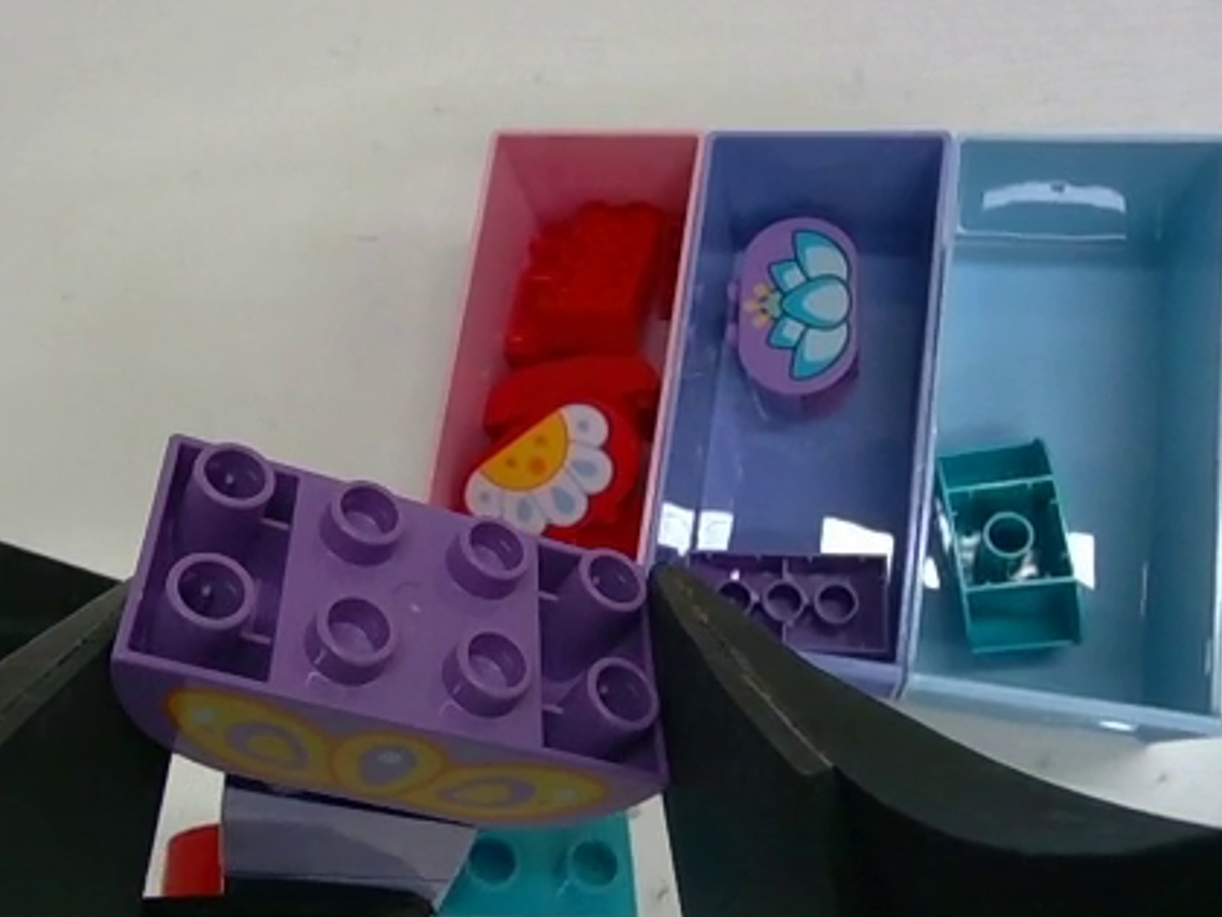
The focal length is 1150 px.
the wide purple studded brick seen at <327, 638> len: 59 mm
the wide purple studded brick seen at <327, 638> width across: 34 mm
